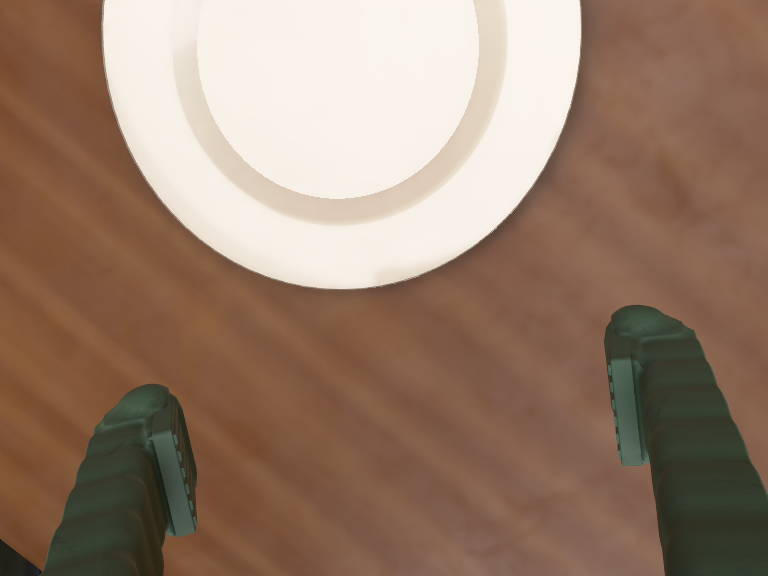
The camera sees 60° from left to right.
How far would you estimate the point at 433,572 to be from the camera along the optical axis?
1.533ft

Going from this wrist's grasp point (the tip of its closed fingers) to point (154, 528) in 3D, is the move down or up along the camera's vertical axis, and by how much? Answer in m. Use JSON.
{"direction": "down", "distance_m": 0.021}

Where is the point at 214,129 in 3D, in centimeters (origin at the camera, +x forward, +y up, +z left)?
(41.6, 9.8, 10.5)

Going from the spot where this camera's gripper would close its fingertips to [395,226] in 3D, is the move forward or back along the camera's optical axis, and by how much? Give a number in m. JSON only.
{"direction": "forward", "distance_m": 0.170}

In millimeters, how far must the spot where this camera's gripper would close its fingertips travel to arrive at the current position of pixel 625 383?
78

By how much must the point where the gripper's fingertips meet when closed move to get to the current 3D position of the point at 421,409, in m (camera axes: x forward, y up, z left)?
(0.211, -0.041, -0.020)

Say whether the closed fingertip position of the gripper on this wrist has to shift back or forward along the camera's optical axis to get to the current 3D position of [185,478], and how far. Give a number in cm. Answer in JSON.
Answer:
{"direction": "back", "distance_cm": 3.2}

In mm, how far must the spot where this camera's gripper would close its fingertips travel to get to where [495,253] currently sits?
199

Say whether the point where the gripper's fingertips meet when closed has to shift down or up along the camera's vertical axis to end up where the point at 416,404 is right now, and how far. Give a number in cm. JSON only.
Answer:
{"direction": "down", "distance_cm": 3.8}

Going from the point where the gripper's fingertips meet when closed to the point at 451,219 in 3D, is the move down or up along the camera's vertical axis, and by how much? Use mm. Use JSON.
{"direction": "up", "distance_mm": 79}

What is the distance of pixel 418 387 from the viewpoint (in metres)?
0.438

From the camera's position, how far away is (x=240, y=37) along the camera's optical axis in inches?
15.84

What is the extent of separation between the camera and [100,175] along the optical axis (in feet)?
1.457

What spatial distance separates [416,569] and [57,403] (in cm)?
28.5

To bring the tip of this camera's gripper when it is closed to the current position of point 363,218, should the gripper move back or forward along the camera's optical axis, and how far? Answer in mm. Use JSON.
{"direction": "forward", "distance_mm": 175}

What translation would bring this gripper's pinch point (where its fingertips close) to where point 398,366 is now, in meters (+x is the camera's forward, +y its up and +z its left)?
(0.207, -0.012, -0.005)

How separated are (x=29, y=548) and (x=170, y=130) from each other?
354 mm

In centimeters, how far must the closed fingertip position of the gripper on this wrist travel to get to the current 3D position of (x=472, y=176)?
19.2

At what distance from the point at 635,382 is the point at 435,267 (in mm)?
221

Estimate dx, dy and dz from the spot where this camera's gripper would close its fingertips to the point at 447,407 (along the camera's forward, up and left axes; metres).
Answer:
(0.207, -0.039, -0.037)
